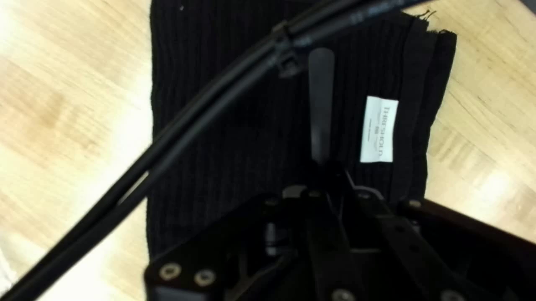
(1) How long is it, the white label seen at (379, 129) in inches? Just the number.
Solution: 1.5
(2) How far is the white label seen at (379, 129) away from the folded black towel seen at (234, 175) in inches? Just the number.
Solution: 3.7
(3) Depth reading at the white label seen at (379, 129) in inches? Just the number.
Solution: 7.4
